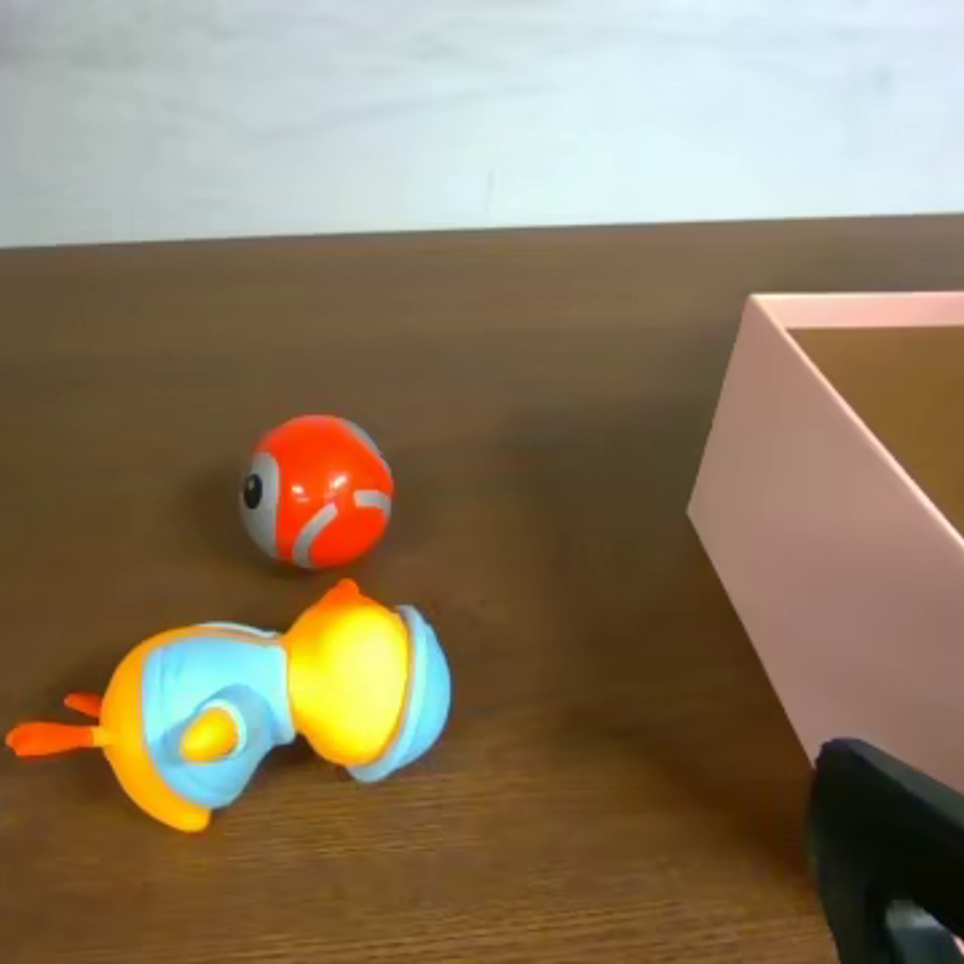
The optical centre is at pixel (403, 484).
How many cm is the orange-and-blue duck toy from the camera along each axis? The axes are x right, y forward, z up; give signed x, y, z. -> [-3.7, 24.2, -6.2]
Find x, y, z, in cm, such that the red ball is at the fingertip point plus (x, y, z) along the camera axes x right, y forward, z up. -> [-2.8, 21.5, 3.2]
